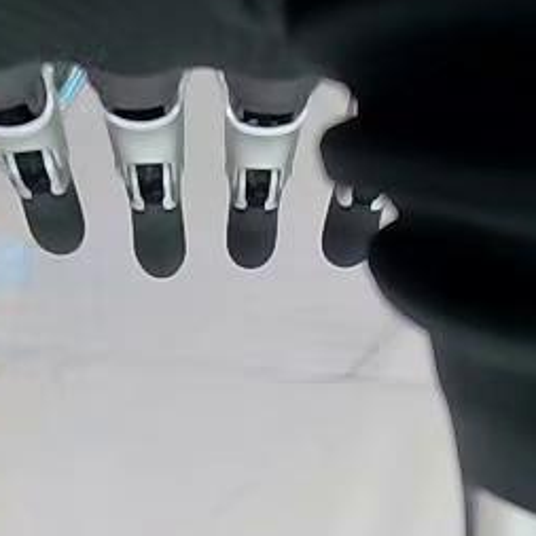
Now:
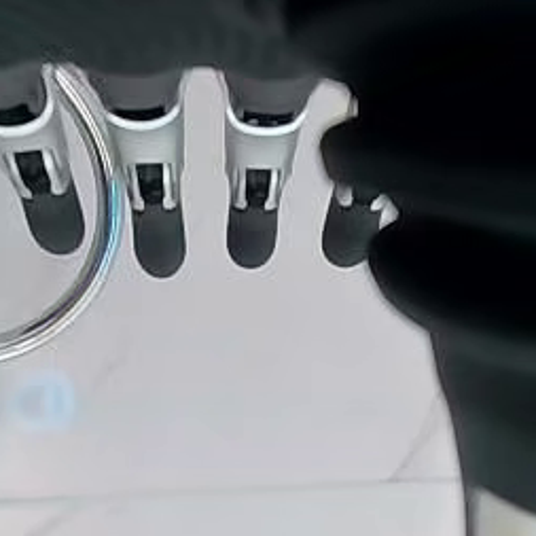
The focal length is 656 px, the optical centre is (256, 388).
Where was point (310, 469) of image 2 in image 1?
[265, 358]
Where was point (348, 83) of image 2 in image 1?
on the gripper
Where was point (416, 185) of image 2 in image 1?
on the gripper
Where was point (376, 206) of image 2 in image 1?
on the gripper
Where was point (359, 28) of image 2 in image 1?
on the gripper
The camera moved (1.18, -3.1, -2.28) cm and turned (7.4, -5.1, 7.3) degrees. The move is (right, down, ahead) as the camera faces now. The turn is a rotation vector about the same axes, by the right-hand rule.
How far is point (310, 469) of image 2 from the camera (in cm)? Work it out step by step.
In image 1: (265, 358)
Lens distortion: small
With the camera's turn undone = (265, 358) rotated by (-7.4, 5.1, -7.3) degrees = (325, 438)
Shift in y = 438 - 469 = -31 px
Pixels from centre = 438 - 388 = 50 px
Depth = (focal length × move down - pixels from centre × move ahead) / shift = (656 × (-3.1) - 50 × (-2.28)) / (-31) = (-2033.6 - (-114)) / (-31) = -1919.6 / (-31) = 61.9 cm
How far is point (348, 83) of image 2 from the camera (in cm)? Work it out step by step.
In image 1: it moves with the camera, so can't triangulate
Estimated depth ≈ 7.7 cm
